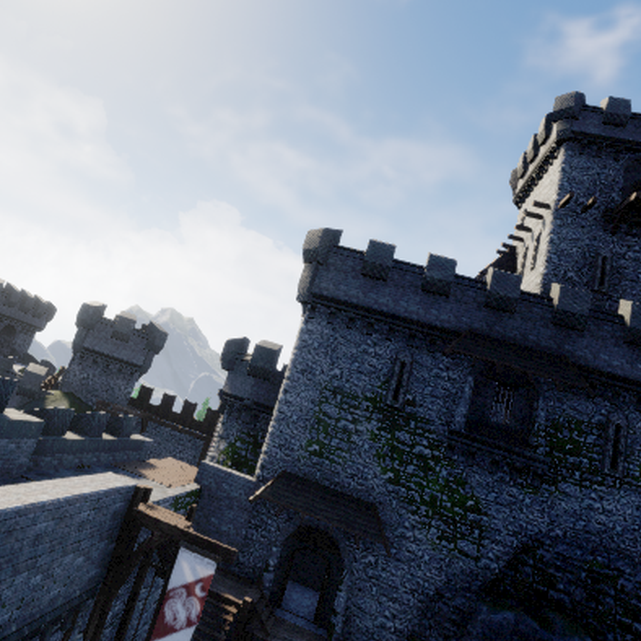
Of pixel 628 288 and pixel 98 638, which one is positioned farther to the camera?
pixel 628 288

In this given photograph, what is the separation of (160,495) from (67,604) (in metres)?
6.68

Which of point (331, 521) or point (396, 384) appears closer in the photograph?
point (331, 521)

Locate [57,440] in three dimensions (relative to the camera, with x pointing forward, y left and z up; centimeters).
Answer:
(1784, 914, -407)

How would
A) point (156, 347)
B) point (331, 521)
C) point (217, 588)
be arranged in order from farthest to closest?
point (156, 347) > point (331, 521) > point (217, 588)

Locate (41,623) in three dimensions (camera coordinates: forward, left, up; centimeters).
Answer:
(1238, 646, -687)

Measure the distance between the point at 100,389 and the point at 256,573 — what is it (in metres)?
21.1

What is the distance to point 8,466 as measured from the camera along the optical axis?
593 inches

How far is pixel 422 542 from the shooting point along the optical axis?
24.6m

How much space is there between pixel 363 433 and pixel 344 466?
5.62 ft

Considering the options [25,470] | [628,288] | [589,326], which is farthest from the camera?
[628,288]

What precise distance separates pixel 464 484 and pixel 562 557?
4359 millimetres

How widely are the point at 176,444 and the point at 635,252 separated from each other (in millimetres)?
33446

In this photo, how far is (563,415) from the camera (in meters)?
25.4

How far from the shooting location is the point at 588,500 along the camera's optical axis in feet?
80.9

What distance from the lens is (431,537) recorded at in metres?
24.6

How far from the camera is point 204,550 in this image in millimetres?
14991

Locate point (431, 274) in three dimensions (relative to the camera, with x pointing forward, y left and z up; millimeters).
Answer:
(26063, -5305, 2407)

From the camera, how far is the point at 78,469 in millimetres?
19617

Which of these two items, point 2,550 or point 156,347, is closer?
point 2,550

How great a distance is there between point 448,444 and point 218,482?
10.6 metres

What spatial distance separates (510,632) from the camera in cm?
2163

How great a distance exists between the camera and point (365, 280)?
2672 centimetres
